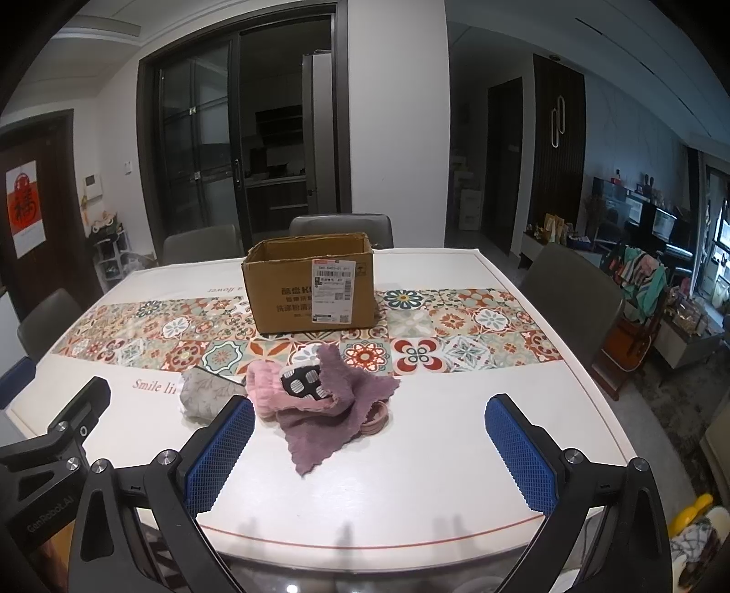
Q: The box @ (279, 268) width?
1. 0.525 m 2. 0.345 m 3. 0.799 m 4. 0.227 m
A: 4. 0.227 m
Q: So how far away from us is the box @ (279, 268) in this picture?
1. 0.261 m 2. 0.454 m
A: 2. 0.454 m
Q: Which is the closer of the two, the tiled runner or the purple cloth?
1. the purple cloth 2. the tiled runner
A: 1. the purple cloth
